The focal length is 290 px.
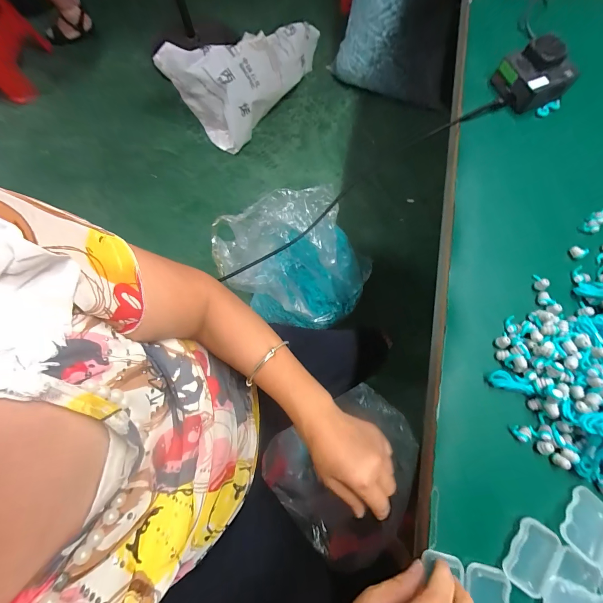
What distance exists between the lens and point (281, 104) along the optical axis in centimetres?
145.8

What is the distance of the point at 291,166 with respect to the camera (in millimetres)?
1346

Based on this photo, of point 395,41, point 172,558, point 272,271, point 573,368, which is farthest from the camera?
point 395,41

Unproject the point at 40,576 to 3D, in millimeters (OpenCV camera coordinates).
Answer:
(-143, 151, 161)

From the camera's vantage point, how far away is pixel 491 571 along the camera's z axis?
265mm

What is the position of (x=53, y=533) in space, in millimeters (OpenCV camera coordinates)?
(-143, 134, 170)

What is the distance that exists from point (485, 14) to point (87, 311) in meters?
0.696

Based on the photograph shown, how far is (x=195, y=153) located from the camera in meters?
1.397

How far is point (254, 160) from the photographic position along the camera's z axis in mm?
1351

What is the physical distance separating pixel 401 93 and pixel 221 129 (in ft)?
2.790

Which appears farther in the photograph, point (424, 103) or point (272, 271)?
point (424, 103)

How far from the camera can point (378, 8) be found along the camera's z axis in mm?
1049

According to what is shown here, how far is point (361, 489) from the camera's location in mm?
297

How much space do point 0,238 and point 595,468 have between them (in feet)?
1.574

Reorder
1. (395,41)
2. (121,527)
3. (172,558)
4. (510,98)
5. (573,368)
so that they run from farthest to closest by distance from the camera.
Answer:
(395,41) → (510,98) → (573,368) → (172,558) → (121,527)

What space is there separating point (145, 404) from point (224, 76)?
4.479 ft

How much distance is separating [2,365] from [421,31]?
1.523 m

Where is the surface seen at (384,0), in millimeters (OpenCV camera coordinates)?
(288, -1046, 1019)

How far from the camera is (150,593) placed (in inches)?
9.30

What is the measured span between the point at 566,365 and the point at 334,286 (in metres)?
0.661

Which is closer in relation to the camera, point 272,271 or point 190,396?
point 190,396

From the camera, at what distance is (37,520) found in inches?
6.45
